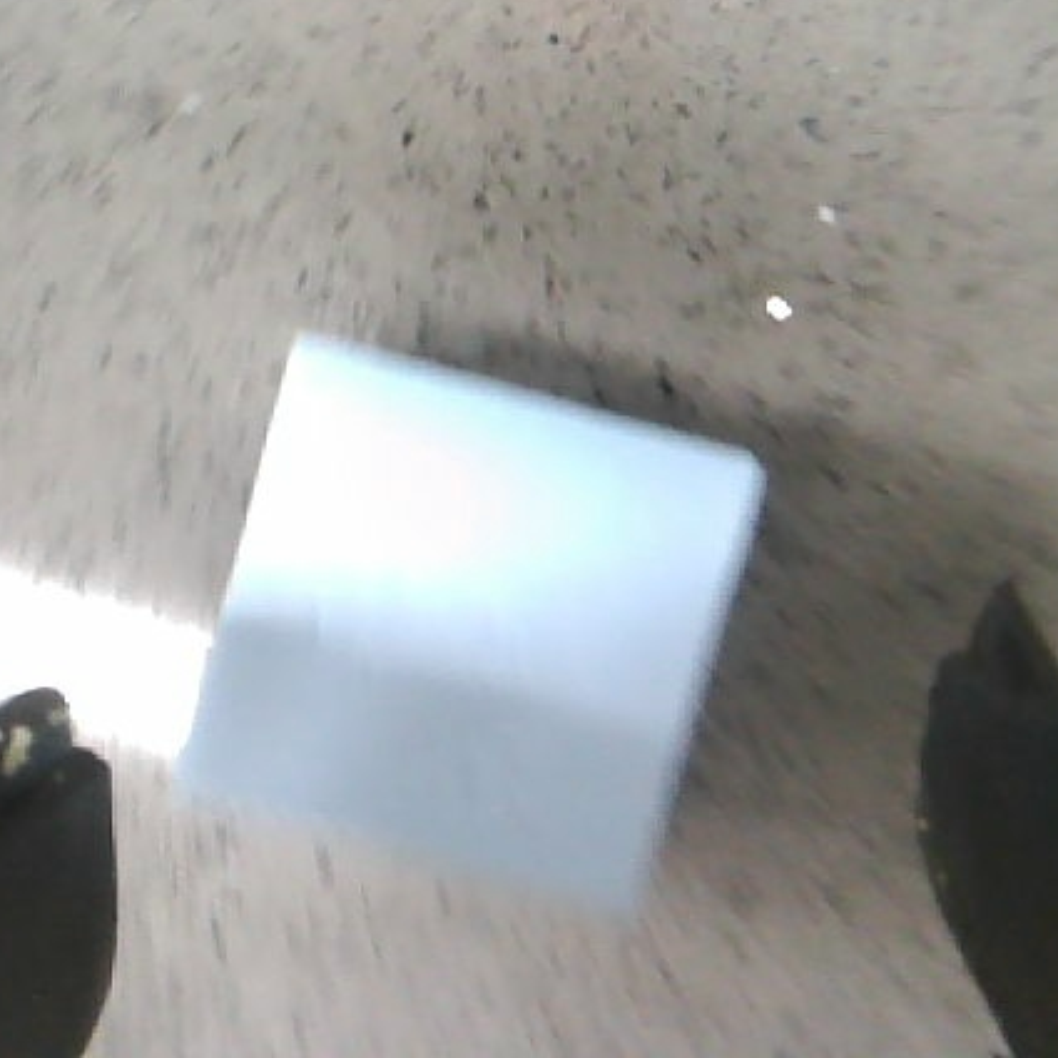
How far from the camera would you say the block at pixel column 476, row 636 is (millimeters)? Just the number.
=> 145
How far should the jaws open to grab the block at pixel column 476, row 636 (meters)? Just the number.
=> 0.058
